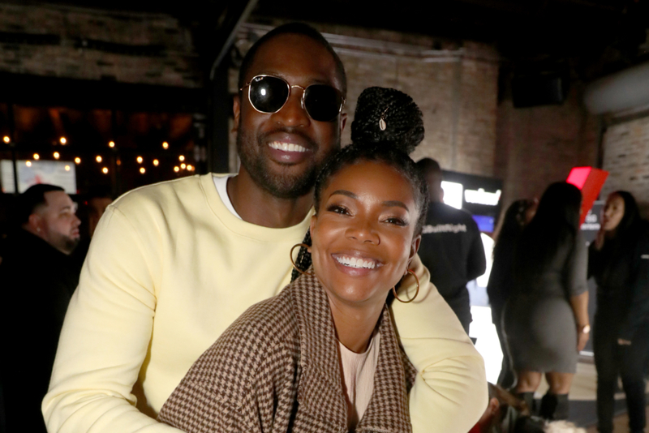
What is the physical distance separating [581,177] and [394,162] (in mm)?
4744

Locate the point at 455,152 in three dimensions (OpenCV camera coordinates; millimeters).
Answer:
(2247, -1092, 7059)

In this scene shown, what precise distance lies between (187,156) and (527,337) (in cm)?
506

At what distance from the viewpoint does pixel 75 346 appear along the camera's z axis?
104cm

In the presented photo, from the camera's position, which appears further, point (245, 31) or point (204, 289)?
point (245, 31)

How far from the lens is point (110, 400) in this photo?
98cm

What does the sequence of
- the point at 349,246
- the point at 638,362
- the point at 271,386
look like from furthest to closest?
1. the point at 638,362
2. the point at 349,246
3. the point at 271,386

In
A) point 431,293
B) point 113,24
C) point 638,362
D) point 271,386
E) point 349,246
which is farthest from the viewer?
point 113,24

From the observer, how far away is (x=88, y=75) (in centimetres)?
570

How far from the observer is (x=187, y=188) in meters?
1.35

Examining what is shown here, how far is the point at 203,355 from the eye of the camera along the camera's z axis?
104cm

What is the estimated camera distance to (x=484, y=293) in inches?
240

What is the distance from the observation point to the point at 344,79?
151cm

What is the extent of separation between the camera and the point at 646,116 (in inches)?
251

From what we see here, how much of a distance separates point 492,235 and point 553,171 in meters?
2.45

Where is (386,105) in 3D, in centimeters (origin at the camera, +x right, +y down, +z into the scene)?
(20, -36, 134)

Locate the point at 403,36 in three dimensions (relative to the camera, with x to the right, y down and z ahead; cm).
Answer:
(133, -302, 690)

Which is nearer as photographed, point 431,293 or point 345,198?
point 345,198

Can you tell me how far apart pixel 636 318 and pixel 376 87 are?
12.4ft

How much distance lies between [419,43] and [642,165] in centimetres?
401

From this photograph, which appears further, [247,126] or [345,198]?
[247,126]

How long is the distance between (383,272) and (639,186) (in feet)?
23.2

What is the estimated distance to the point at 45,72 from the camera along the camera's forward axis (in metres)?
5.57
